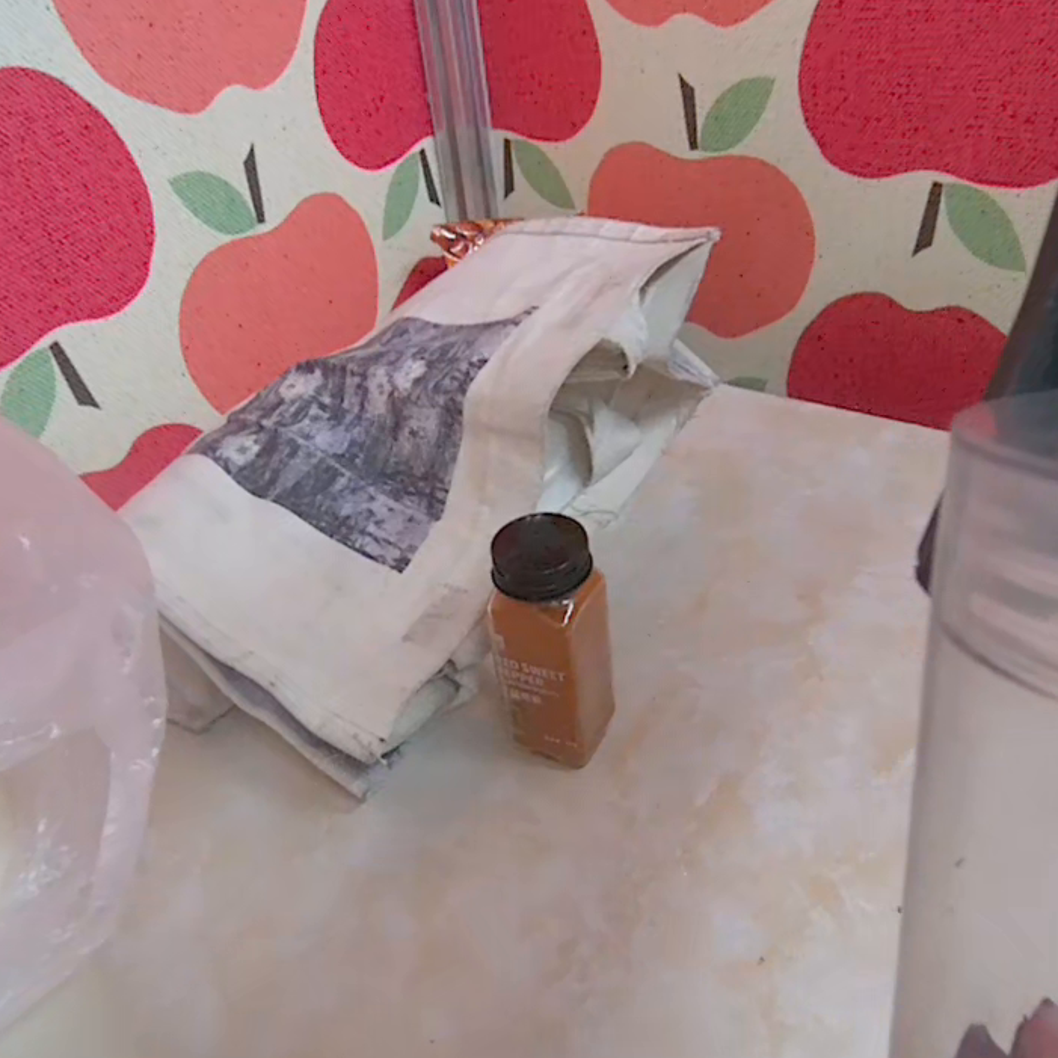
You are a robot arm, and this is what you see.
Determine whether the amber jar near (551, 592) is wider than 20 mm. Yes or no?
Yes.
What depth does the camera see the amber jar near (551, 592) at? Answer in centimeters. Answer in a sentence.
The range from the camera to the amber jar near (551, 592) is 41.4 cm.
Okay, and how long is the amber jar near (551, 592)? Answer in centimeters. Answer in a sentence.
The longest measurement of the amber jar near (551, 592) is around 10.9 cm.
